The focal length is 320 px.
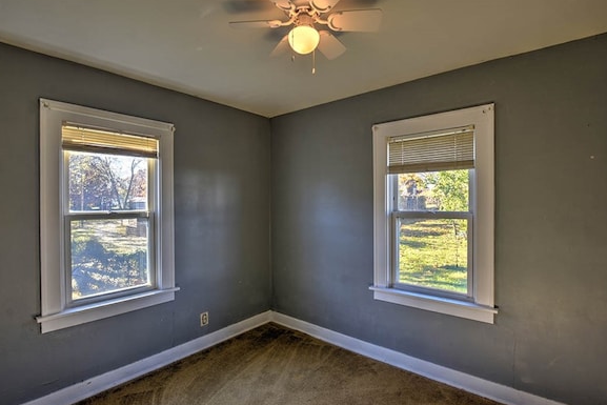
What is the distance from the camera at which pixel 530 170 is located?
7.09ft

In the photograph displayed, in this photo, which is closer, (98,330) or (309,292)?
(98,330)

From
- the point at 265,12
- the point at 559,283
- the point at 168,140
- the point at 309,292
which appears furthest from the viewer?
the point at 309,292

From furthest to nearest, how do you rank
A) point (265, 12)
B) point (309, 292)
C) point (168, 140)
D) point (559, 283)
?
point (309, 292)
point (168, 140)
point (559, 283)
point (265, 12)

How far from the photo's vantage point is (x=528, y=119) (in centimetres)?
216

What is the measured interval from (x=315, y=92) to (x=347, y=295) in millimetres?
1920

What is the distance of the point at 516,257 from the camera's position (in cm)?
222

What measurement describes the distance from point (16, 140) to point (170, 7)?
1323 millimetres

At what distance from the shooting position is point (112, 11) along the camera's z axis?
1612mm

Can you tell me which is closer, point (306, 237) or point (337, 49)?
point (337, 49)

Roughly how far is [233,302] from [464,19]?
9.89ft

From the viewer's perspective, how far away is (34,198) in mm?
2008

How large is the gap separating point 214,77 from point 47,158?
1.29 m

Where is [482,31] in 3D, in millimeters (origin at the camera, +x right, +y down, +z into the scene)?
(1051, -1010, 1894)

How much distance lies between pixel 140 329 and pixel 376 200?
88.5 inches

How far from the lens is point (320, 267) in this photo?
326 centimetres

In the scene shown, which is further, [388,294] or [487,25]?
[388,294]

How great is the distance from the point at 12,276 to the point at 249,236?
1974 mm

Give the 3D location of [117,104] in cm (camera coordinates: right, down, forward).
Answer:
(-144, -75, 239)

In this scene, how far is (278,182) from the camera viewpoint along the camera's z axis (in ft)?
11.9

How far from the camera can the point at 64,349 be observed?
2129 mm

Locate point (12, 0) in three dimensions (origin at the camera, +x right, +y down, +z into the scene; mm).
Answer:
(-1432, -992, 1509)

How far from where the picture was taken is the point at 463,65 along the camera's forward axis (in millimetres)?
2373
